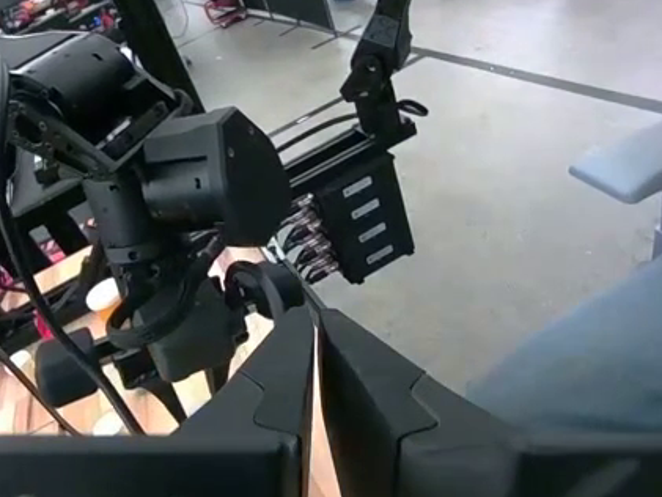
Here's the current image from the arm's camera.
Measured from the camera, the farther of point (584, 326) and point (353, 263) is point (353, 263).
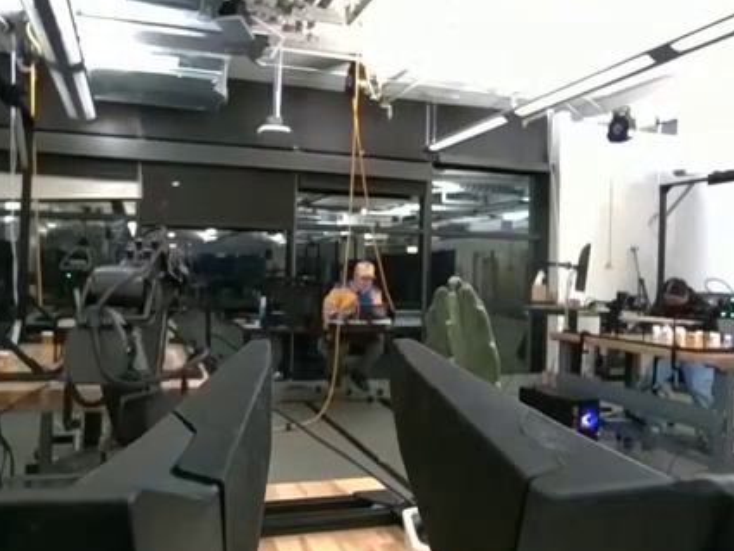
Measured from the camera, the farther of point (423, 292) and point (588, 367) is point (423, 292).
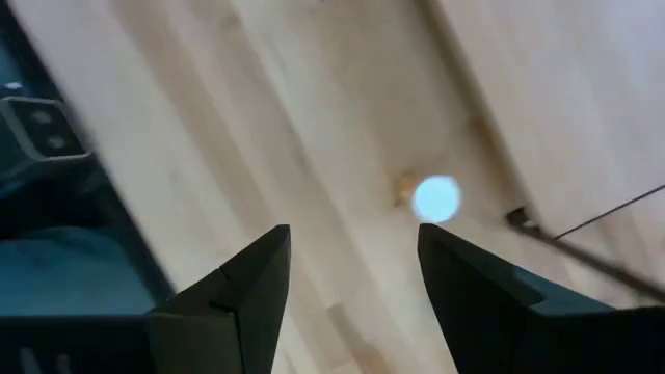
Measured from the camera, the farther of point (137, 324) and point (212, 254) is point (212, 254).
